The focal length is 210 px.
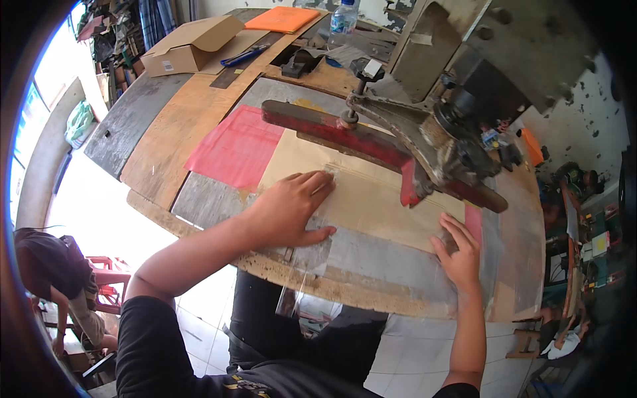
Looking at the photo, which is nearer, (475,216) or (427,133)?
(427,133)

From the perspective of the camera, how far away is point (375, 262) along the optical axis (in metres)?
0.335

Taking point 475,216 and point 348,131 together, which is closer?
point 348,131

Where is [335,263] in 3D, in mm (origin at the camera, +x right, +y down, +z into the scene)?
(20, 108, 325)

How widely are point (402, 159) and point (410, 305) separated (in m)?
0.265

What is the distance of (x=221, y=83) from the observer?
0.430m

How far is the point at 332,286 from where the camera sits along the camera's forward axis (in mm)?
314

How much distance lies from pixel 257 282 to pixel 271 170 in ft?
0.918

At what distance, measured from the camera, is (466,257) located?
0.301 meters

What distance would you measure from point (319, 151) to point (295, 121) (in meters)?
0.122

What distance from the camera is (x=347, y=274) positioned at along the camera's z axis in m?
0.319

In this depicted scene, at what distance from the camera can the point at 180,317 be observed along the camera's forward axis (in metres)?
0.880

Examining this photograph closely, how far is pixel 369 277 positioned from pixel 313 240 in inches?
4.63

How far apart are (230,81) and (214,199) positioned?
0.330 metres

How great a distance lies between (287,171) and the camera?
1.202 feet

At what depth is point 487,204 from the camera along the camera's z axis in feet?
0.987

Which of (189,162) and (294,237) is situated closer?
(294,237)

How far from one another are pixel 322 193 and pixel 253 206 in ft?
0.361

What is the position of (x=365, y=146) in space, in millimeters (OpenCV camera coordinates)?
(58, -73, 279)

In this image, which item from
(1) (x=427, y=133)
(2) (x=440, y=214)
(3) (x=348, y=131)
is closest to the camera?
(1) (x=427, y=133)

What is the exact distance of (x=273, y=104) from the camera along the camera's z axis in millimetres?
272

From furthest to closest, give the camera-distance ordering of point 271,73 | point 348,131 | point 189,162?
point 271,73
point 189,162
point 348,131

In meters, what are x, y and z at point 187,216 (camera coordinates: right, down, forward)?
(-0.244, 0.034, 0.305)
